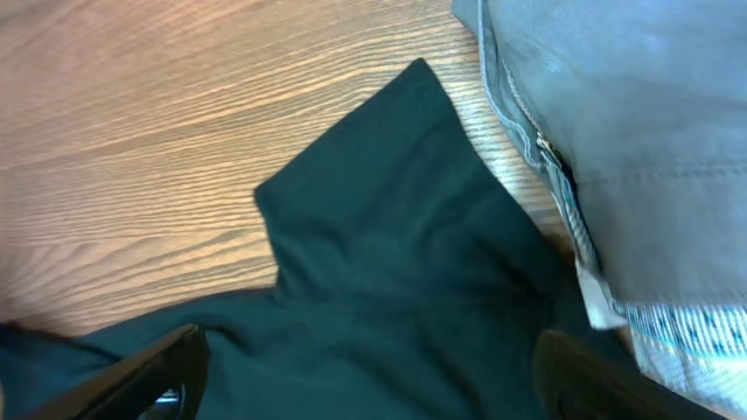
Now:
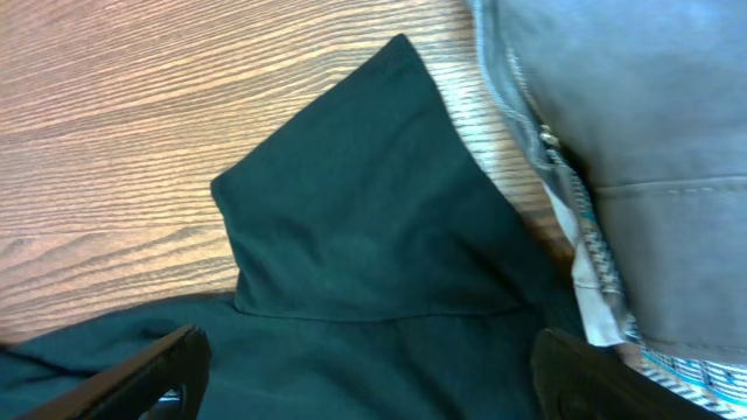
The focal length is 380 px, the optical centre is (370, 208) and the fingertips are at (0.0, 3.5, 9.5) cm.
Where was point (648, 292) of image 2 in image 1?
[612, 257]
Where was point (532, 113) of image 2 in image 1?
[529, 123]
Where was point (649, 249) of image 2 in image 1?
[614, 224]
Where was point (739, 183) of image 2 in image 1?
[678, 170]
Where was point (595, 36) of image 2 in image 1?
[571, 62]
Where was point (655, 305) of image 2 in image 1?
[618, 266]
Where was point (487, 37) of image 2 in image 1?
[489, 62]
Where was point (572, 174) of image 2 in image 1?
[558, 170]
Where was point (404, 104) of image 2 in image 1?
[423, 119]
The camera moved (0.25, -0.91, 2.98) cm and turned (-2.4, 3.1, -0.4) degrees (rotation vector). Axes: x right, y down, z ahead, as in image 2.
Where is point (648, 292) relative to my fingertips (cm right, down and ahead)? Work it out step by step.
Match in image 1: (612, 257)
Lens distortion: small
With the camera's turn undone = (612, 257) rotated by (2.4, -3.1, 0.4) degrees = (583, 241)
Shift in x = 583 - 648 = -65 px
Pixels from centre = 583 - 370 = 213 px
Depth = (focal length * move right - pixels from centre * move ahead) / shift = (380 * 0.25 - 213 * 2.98) / (-65) = (95 - 634.74) / (-65) = -539.74 / (-65) = 8.3 cm
Right of the camera = (x - centre x) * depth / focal length = (648 - 370) * 8.3 / 380 = 6.1 cm
Down from the camera = (y - centre y) * depth / focal length = (292 - 208) * 8.3 / 380 = 1.8 cm
From the fingertips = (right, down, depth) - fingertips = (6.1, 1.8, 8.3) - (0.0, 3.5, 9.5) = (6.1, -1.7, -1.2) cm
Between the fingers? no
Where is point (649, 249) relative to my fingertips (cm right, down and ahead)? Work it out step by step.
Match in image 1: (614, 224)
Lens distortion: small
With the camera's turn undone = (614, 224) rotated by (2.4, -3.1, 0.4) degrees = (586, 209)
Shift in x = 586 - 649 = -63 px
Pixels from centre = 586 - 370 = 216 px
Depth = (focal length * move right - pixels from centre * move ahead) / shift = (380 * 0.25 - 216 * 2.98) / (-63) = (95 - 643.68) / (-63) = -548.68 / (-63) = 8.7 cm
Right of the camera = (x - centre x) * depth / focal length = (649 - 370) * 8.7 / 380 = 6.4 cm
Down from the camera = (y - centre y) * depth / focal length = (249 - 208) * 8.7 / 380 = 0.9 cm
From the fingertips = (right, down, depth) - fingertips = (6.4, 0.9, 8.7) - (0.0, 3.5, 9.5) = (6.4, -2.6, -0.8) cm
Between the fingers? no
